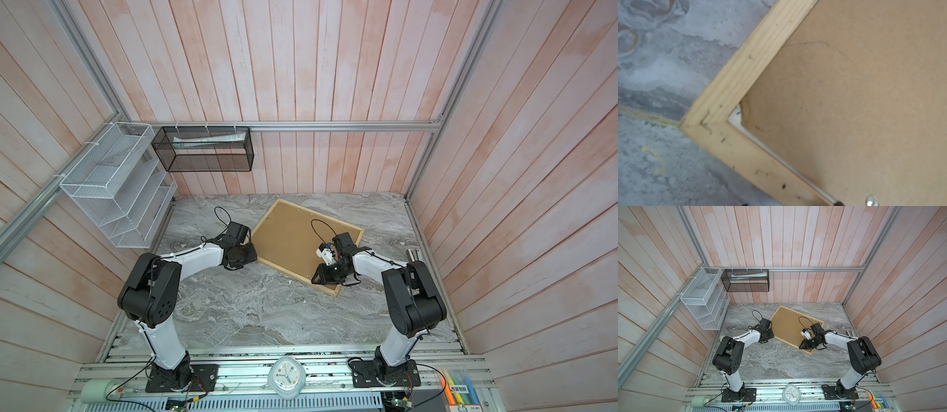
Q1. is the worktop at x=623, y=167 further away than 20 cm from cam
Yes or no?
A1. no

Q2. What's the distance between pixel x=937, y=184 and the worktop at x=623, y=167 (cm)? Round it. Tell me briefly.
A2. Going straight from pixel x=937, y=184 to the worktop at x=623, y=167 covers 20 cm.

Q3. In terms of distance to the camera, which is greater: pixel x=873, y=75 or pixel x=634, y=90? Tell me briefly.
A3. Of pixel x=873, y=75 and pixel x=634, y=90, the more remote from the camera is pixel x=873, y=75.

